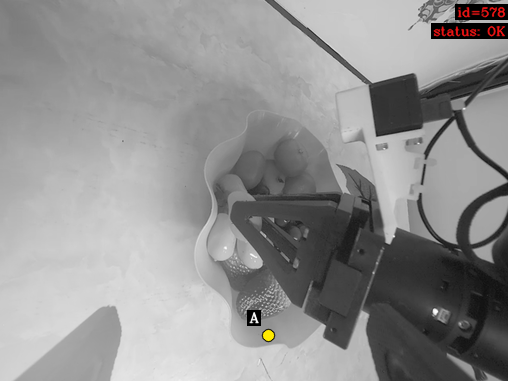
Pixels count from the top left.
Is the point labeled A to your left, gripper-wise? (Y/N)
N
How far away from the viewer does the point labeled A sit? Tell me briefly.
Roughly 9.6in from the viewpoint.
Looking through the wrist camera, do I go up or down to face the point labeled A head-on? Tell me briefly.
Go down to aim at the point labeled A.
